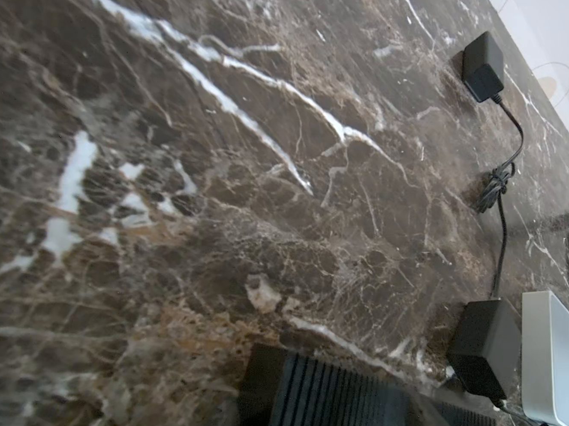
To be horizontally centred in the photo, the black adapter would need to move left.
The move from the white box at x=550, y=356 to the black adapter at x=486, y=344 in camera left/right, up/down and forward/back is 8.8cm to the left, 2.9cm up and 6.0cm back.
